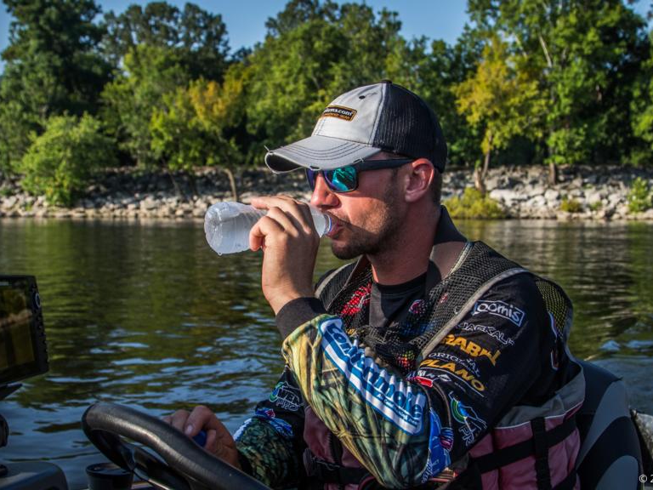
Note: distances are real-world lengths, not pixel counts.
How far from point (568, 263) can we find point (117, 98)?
42754 millimetres

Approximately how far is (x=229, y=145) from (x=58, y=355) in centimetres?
3956

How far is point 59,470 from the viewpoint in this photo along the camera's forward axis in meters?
1.72

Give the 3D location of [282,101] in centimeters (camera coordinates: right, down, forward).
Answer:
(-262, -857, 4694)

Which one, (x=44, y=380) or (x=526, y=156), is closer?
(x=44, y=380)

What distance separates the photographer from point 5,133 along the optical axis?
174 feet

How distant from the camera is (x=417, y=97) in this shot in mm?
2457

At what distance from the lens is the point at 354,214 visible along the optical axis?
236 centimetres

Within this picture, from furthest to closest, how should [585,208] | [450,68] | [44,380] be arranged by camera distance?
1. [450,68]
2. [585,208]
3. [44,380]

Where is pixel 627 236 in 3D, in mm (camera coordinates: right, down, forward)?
(9853, -293, 26163)

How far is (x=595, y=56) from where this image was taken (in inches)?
1715

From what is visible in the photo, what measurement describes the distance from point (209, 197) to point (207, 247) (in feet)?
83.4

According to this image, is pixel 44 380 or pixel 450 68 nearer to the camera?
pixel 44 380

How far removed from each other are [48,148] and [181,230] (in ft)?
67.9

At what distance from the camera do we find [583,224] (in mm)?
33579

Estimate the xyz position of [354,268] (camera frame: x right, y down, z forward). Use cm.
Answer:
(10, 8, 272)

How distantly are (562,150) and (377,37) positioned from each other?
12.5 metres

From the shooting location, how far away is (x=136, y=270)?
1711 cm

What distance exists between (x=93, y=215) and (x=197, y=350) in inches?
1472

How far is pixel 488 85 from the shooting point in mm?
41308

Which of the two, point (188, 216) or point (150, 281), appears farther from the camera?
point (188, 216)

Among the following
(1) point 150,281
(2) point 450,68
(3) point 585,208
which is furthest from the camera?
(2) point 450,68

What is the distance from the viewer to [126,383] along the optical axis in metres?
7.61
